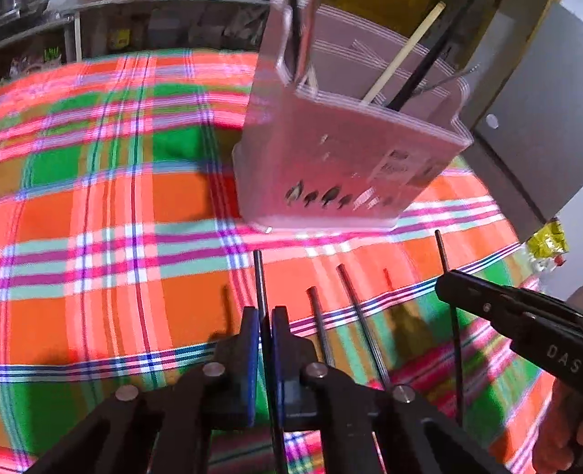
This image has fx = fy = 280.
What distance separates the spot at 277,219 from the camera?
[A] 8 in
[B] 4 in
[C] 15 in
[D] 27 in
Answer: [A] 8 in
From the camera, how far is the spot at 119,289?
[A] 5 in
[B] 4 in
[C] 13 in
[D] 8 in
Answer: [A] 5 in
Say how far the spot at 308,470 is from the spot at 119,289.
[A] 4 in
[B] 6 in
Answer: [B] 6 in
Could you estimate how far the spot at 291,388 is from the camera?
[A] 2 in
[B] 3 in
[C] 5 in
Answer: [B] 3 in
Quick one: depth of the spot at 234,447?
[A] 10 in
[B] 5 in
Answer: [B] 5 in
